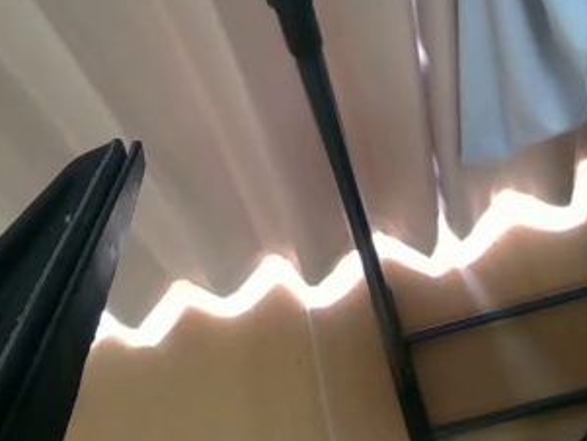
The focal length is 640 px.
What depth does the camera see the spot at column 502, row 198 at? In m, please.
1.080 m
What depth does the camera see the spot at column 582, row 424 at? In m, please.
0.914 m
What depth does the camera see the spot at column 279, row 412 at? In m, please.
1.013 m
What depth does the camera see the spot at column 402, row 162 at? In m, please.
0.813 m
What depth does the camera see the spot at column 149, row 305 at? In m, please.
1.100 m
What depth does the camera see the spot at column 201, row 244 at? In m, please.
0.945 m
